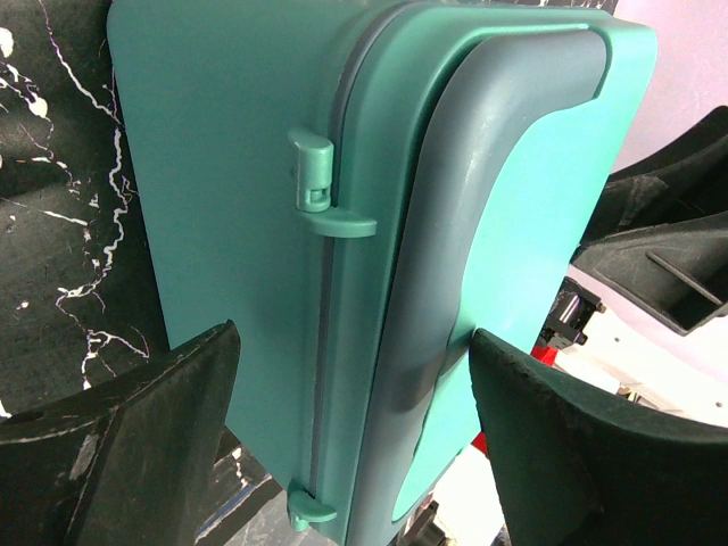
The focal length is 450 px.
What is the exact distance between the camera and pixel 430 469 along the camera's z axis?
185mm

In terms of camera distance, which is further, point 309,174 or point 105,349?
point 105,349

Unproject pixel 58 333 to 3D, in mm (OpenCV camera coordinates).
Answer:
(-136, 27, 203)

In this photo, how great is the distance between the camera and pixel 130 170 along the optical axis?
0.194 meters

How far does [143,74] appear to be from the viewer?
149 millimetres

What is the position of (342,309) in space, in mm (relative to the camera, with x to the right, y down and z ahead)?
(-3, 9, 117)

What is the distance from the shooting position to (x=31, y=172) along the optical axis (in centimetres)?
16.5

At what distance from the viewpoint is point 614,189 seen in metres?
0.242

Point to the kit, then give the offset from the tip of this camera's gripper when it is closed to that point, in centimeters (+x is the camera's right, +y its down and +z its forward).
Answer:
[228, 172], offset (-3.7, -5.0, -1.5)

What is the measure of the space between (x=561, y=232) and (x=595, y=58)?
7.2 cm

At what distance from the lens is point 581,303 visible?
52.5 cm

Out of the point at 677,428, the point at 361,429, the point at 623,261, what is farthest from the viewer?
the point at 623,261

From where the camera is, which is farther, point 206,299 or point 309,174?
point 206,299

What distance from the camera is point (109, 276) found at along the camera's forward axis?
20.9cm

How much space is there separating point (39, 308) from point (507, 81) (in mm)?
203

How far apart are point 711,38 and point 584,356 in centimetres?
42.8

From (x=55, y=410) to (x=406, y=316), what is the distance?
2.91 inches

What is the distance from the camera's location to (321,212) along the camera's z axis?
0.341 ft
